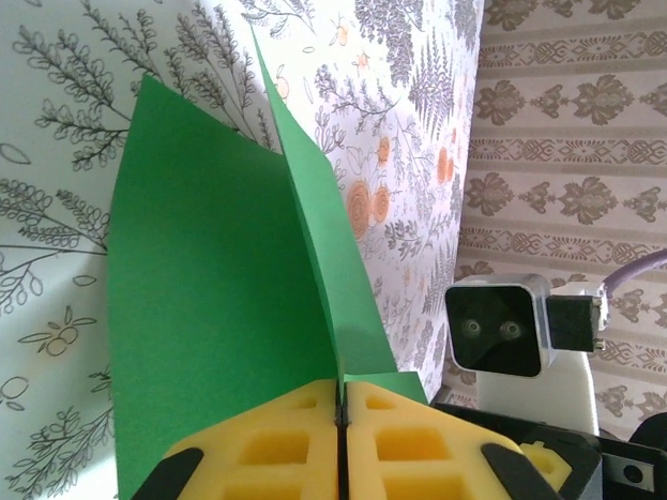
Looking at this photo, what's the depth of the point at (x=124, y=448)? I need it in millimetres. 129 millimetres.
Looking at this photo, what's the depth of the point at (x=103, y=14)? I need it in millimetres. 112 millimetres.
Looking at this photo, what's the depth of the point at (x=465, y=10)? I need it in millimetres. 462 millimetres.
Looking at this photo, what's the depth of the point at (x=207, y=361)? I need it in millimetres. 141 millimetres.
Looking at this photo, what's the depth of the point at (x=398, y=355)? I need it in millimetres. 403 millimetres.
